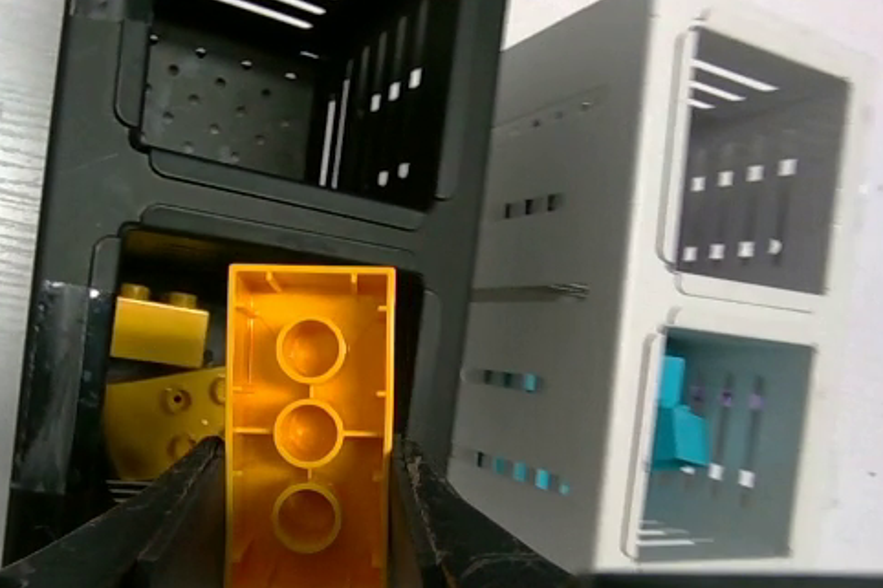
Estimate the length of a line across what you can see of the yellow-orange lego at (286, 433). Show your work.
Actual size ≈ 3.2 cm
Endpoints: (225, 432), (390, 435)
Size in the image = √((390 - 225)² + (435 - 432)²) = 165 px
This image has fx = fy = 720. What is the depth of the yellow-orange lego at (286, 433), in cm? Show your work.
Depth = focal length × actual size / size in the image = 720 × 3.2 / 165 = 14.0 cm
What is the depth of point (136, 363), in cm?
24.1
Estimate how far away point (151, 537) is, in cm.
9.2
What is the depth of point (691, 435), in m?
0.273
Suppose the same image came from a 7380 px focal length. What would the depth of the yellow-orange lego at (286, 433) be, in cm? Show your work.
Depth = focal length × actual size / size in the image = 7380 × 3.2 / 165 = 143.1 cm
